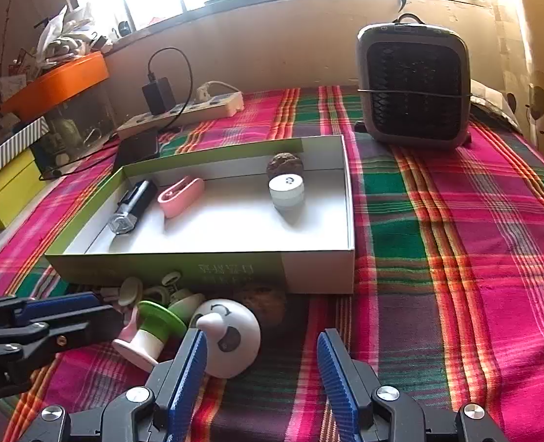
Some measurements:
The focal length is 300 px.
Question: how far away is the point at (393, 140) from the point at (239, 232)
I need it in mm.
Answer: 193mm.

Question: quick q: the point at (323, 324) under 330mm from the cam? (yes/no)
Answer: Yes.

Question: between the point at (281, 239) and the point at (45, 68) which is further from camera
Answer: The point at (45, 68).

